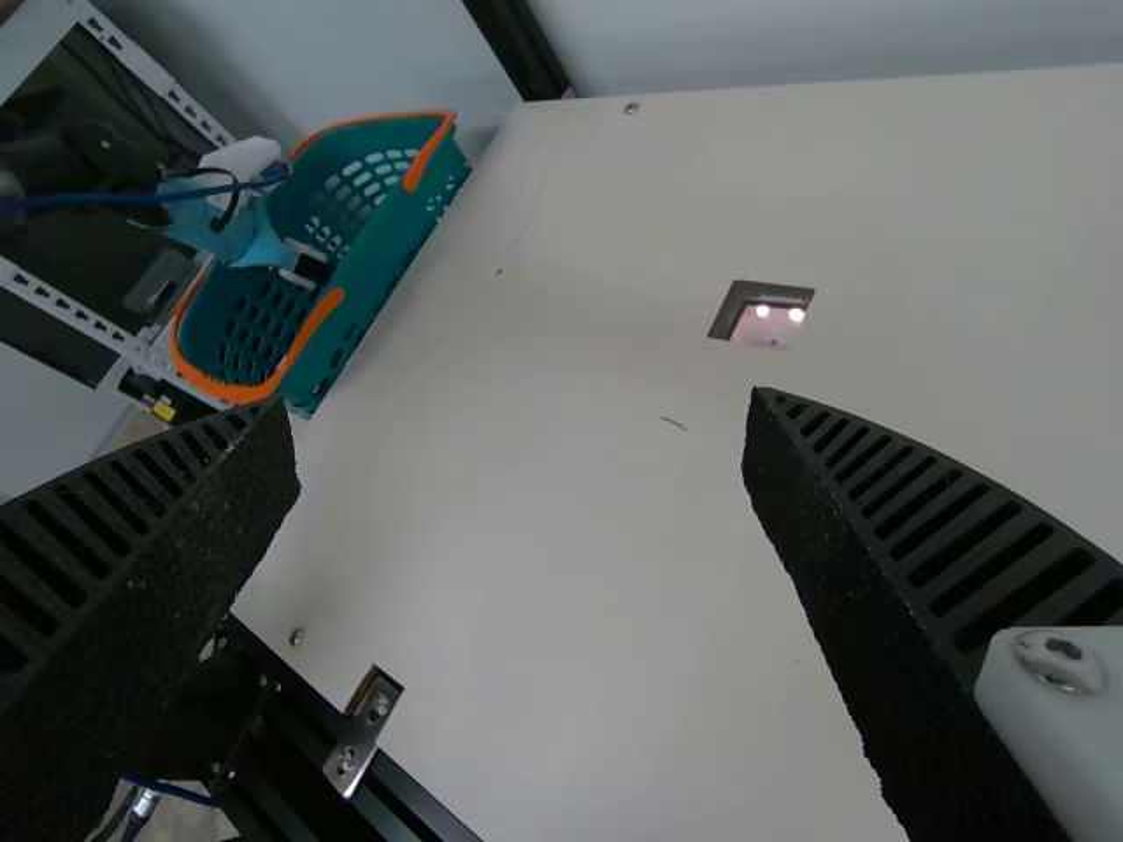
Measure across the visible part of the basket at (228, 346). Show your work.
Actual size ~ 38.5 cm
Edges: (220, 397), (409, 114)
Apparent size = sqrt((409 - 220)**2 + (397 - 114)**2) = 340 px
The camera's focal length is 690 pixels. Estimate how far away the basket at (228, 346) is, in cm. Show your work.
Distance from the camera = focal length * actual size / apparent size = 690 * 38.5 / 340 = 78.1 cm
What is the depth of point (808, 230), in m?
0.489
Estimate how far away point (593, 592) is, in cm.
43.8
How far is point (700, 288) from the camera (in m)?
0.512
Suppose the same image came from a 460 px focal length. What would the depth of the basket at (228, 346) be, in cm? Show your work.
Distance from the camera = focal length * actual size / apparent size = 460 * 38.5 / 340 = 52.1 cm
